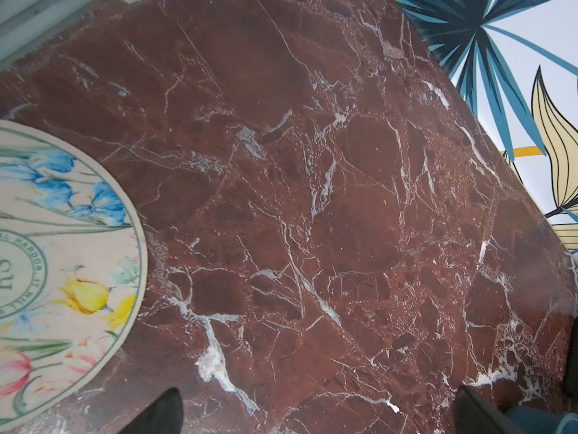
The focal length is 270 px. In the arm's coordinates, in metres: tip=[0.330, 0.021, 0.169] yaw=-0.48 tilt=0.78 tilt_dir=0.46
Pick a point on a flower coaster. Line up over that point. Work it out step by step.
Flower coaster: pixel (11, 263)
Spot straight below the gripper: (224, 331)
Error right in the picture ≈ -0.131 m
Error up in the picture ≈ 0.049 m
Picture right, in the arm's axes = (cos(yaw), sin(yaw)) = (cos(-0.48), sin(-0.48)) = (0.887, -0.462)
Picture up, in the arm's axes = (-sin(yaw), cos(yaw)) = (0.462, 0.887)
Move = error right × picture right + error up × picture up = -0.131 × (0.887, -0.462) + 0.049 × (0.462, 0.887) = (-0.094, 0.104) m
New position = tip + move = (0.330, 0.021) + (-0.094, 0.104) = (0.236, 0.125) m
Length of the move = √((-0.094)² + 0.104²) = 0.140 m
Lined up already (within 0.02 m)? 0.140 ≥ 0.02, so no
